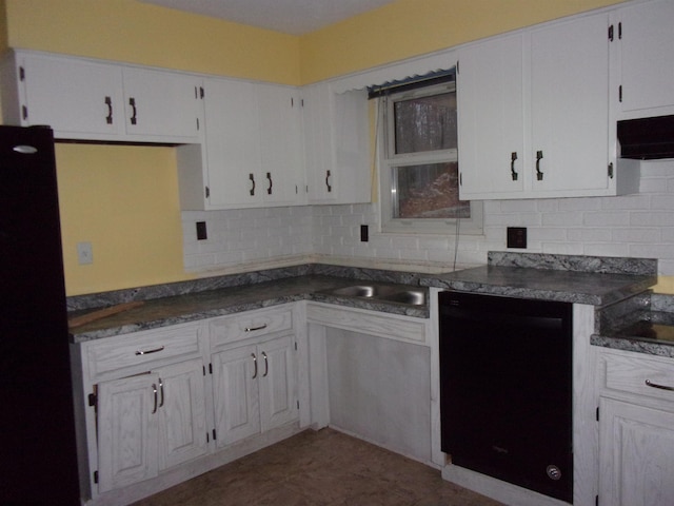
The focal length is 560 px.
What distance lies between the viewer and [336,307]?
3199mm

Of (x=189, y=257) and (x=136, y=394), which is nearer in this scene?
(x=136, y=394)

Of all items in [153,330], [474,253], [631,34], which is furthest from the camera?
[474,253]

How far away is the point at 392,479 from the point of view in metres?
2.84

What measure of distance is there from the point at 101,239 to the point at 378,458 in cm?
196

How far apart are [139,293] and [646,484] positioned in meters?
2.66

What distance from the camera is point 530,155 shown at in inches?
104

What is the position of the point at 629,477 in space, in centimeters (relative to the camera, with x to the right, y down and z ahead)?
(112, 85, 212)

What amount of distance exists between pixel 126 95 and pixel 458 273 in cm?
194

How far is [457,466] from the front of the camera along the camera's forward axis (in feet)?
8.98

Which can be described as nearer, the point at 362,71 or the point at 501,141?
the point at 501,141

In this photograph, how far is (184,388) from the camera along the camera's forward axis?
2.83 metres

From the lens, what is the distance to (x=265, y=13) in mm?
3229

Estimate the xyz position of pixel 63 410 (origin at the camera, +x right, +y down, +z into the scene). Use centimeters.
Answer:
(-106, 61, 215)

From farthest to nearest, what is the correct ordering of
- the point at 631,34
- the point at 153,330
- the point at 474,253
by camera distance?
the point at 474,253 > the point at 153,330 > the point at 631,34

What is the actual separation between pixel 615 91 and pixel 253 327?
213 centimetres

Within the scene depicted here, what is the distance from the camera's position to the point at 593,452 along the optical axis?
223 cm

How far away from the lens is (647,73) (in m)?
2.26

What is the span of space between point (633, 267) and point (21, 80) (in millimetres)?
2962

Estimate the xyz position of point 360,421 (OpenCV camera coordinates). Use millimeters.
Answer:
(140, 995, 3287)

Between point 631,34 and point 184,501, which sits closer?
point 631,34

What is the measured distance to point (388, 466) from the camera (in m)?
2.97

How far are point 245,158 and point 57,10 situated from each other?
1.24m
